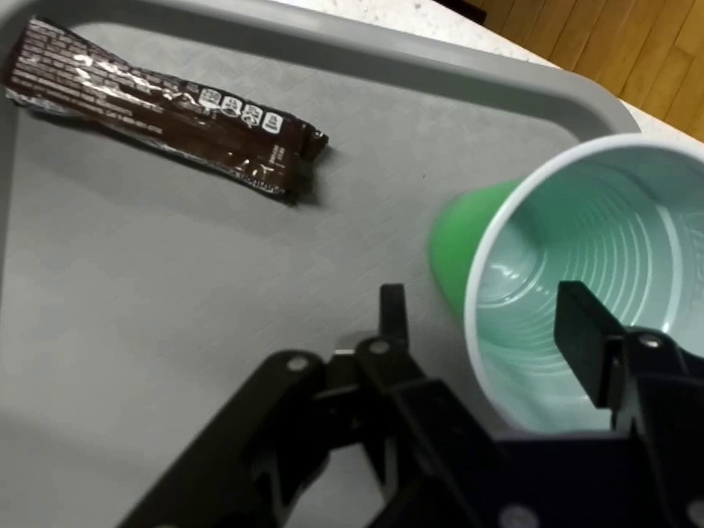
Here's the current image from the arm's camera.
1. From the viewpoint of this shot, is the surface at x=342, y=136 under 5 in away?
no
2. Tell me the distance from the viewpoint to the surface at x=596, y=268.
Around 22.4 cm.
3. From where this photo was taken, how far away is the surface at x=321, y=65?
Looks like 23.9 cm.
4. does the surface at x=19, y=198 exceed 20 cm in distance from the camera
yes
